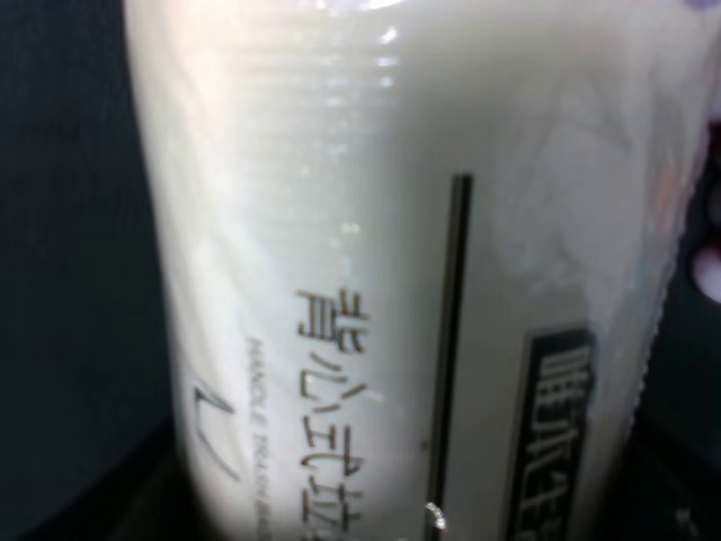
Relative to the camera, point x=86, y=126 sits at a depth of 6.1 inches.
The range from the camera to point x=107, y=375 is 6.8 inches.
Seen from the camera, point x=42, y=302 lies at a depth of 6.5 inches.
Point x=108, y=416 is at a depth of 7.0 inches.
